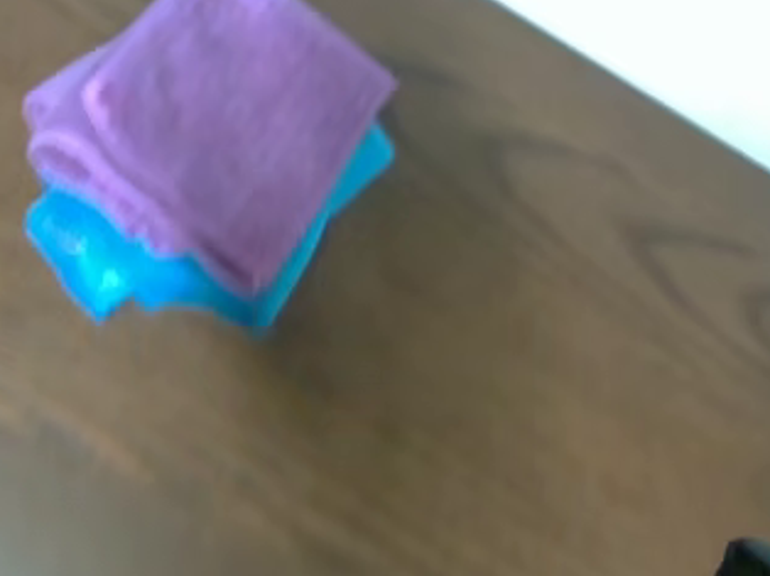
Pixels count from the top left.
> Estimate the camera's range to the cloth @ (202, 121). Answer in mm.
The depth is 336 mm.
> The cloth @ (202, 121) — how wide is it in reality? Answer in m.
About 0.108 m, judging by the image.
